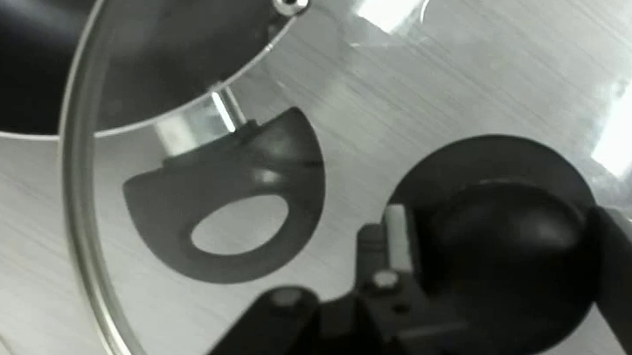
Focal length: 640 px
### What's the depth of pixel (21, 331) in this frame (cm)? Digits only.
42

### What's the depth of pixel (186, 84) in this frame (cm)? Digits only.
20

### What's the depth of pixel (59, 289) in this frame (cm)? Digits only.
41

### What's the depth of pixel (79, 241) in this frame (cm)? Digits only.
21

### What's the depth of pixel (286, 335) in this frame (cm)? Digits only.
11

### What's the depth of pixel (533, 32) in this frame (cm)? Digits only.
33

